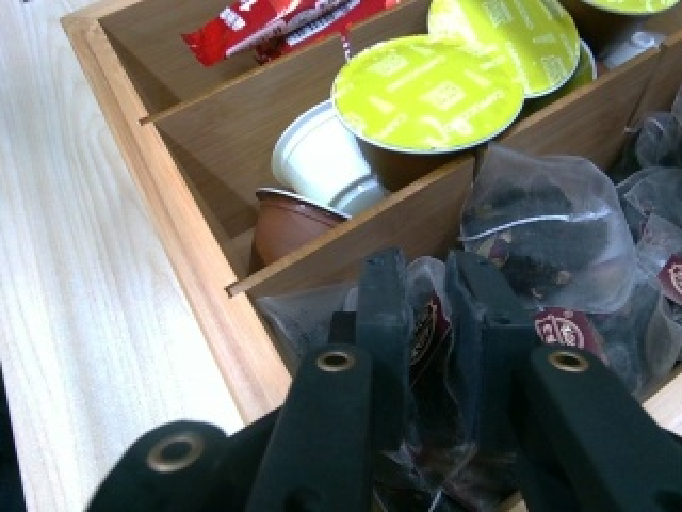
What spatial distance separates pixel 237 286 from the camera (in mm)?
109

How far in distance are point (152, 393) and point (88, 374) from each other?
29 mm

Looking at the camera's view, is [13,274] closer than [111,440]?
No

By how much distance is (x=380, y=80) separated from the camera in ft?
0.421

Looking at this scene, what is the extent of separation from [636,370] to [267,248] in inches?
4.11

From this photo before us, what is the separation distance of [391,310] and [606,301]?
0.063 metres

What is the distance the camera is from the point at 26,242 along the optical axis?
22.9 centimetres

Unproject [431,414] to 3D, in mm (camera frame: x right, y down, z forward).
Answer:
(18, 31, 90)

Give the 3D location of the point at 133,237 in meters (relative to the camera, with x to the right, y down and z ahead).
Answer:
(-0.094, -0.008, 0.220)

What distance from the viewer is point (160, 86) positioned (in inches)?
8.04

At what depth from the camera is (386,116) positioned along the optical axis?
0.393 ft

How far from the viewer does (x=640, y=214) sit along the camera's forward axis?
0.462 ft

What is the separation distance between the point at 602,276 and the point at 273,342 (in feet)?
0.269

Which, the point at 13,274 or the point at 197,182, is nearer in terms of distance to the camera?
the point at 197,182

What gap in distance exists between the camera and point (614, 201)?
115 mm

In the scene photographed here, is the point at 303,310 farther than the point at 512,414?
Yes

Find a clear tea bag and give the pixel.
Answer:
(425, 331)

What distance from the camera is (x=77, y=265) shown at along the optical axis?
8.54 inches
